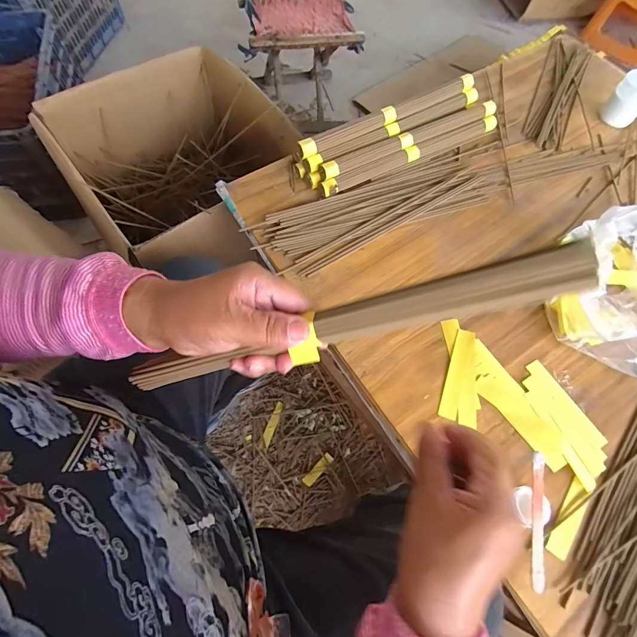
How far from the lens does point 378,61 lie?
1416mm

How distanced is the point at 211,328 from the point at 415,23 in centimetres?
182.8

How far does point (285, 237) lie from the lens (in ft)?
1.697

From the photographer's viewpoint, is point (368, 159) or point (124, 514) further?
point (368, 159)

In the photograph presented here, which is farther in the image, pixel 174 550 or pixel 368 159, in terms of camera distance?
pixel 368 159

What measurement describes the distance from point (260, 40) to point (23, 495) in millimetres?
1131

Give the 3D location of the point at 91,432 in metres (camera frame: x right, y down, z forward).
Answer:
(-0.150, 0.076, 0.249)

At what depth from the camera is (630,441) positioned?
42.0 centimetres

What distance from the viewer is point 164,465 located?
290 mm

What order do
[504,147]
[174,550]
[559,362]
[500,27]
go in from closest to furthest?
[174,550] → [559,362] → [504,147] → [500,27]

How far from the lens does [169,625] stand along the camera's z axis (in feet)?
0.690

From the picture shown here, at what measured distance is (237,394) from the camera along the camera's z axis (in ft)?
2.787

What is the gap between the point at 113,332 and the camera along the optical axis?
10.42 inches

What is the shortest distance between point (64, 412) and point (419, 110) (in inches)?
23.59

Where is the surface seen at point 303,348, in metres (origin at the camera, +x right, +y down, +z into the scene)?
(-0.009, 0.019, 0.242)

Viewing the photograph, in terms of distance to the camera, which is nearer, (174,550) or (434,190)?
(174,550)

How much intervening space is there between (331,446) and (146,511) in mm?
614

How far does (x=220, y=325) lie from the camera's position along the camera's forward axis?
22.9 centimetres

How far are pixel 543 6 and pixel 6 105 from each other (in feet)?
6.166

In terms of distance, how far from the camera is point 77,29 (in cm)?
122.7

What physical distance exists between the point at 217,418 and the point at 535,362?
0.615m

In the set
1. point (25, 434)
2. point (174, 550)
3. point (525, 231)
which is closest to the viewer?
point (25, 434)

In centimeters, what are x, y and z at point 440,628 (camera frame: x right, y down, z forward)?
(6.5, 16.4, 19.9)
